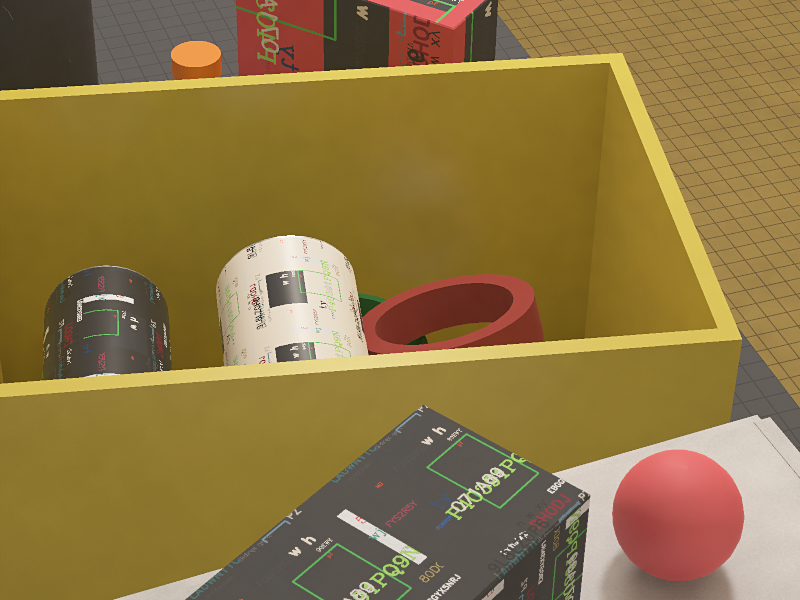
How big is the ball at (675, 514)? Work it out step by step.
Actual size ≈ 4.4 cm
Edge pixels: (619, 486), (736, 544)
Size in the image = √((736 − 619)² + (544 − 486)²) = 131 px
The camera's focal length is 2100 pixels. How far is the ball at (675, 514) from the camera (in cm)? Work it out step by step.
Depth = focal length × actual size / size in the image = 2100 × 4.4 / 131 = 70.5 cm
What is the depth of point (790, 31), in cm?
284.6
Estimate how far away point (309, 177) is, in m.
1.213
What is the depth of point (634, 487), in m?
0.716
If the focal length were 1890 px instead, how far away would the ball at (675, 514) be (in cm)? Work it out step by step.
Depth = focal length × actual size / size in the image = 1890 × 4.4 / 131 = 63.5 cm
